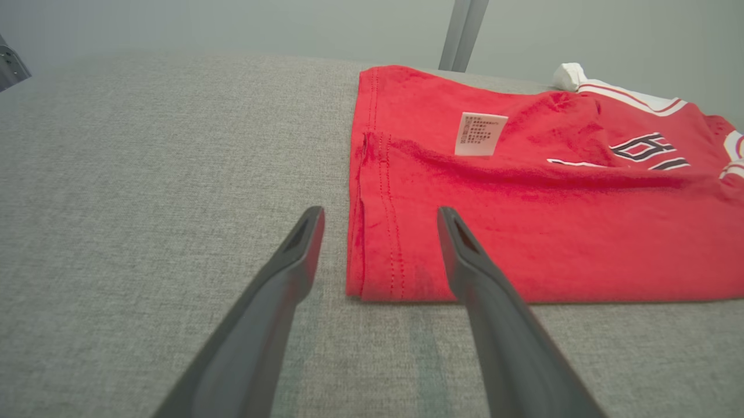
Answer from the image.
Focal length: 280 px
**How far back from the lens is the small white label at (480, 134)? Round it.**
18 centimeters

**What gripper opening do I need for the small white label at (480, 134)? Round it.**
3 centimeters

